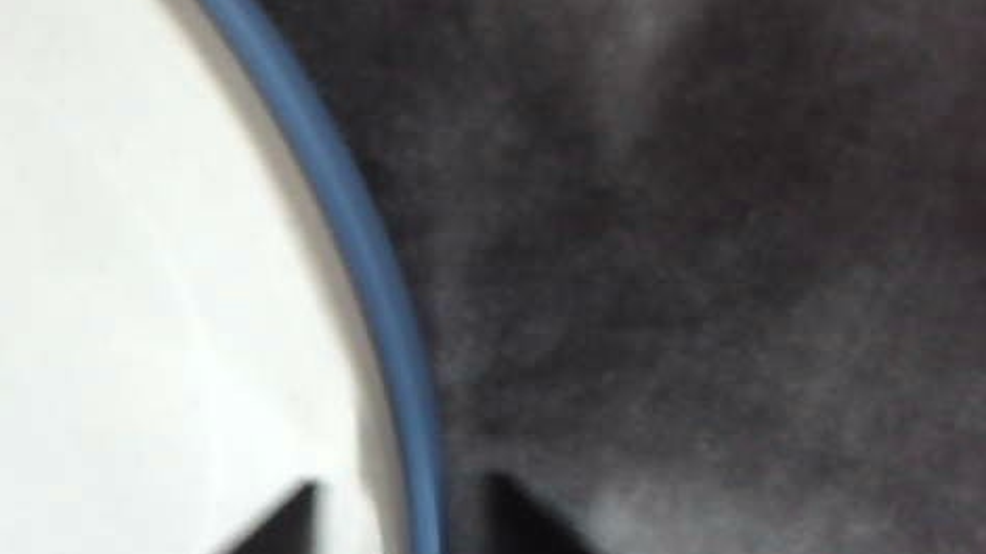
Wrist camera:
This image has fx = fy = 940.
The move that takes the tool tip to the white plate located at 40,334, in its own frame, is 61mm to the left, 6mm up and 41mm forward.
